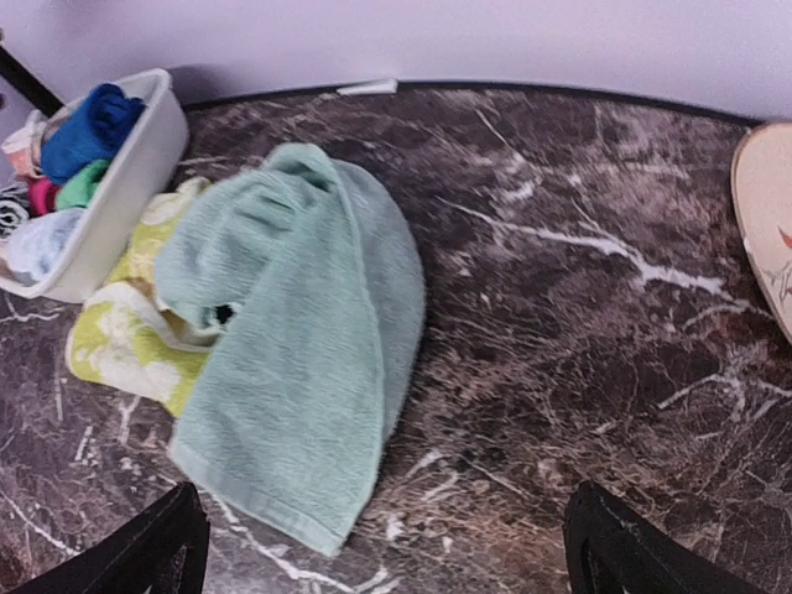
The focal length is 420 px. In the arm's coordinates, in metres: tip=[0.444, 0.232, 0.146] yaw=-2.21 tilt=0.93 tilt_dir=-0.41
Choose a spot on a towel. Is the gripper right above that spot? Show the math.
Towel: pixel (298, 241)
Where the gripper would land: (458, 497)
Offset right in the picture ≈ -0.070 m
Offset up in the picture ≈ 0.133 m
Picture right, in the arm's axes = (cos(yaw), sin(yaw)) = (cos(-2.21), sin(-2.21)) = (-0.597, -0.803)
Picture up, in the arm's axes = (-sin(yaw), cos(yaw)) = (0.803, -0.597)
Move = offset right · picture right + offset up · picture up = -0.070 · (-0.597, -0.803) + 0.133 · (0.803, -0.597) = (0.149, -0.023) m
Target = tip + move = (0.444, 0.232) + (0.149, -0.023) = (0.593, 0.209) m
Length of the move = √(0.149² + (-0.023)²) = 0.151 m
Lined up (within 0.02 m)? 0.151 ≥ 0.02, so no
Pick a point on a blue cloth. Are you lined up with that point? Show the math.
Blue cloth: pixel (97, 129)
Where the gripper would land: (458, 497)
Offset right in the picture ≈ -0.269 m
Offset up in the picture ≈ 0.268 m
Picture right, in the arm's axes = (cos(yaw), sin(yaw)) = (cos(-2.21), sin(-2.21)) = (-0.597, -0.803)
Picture up, in the arm's axes = (-sin(yaw), cos(yaw)) = (0.803, -0.597)
Move = offset right · picture right + offset up · picture up = -0.269 · (-0.597, -0.803) + 0.268 · (0.803, -0.597) = (0.376, 0.056) m
Target = tip + move = (0.444, 0.232) + (0.376, 0.056) = (0.820, 0.288) m
Length of the move = √(0.376² + 0.056²) = 0.380 m
Lined up (within 0.02 m)? 0.380 ≥ 0.02, so no
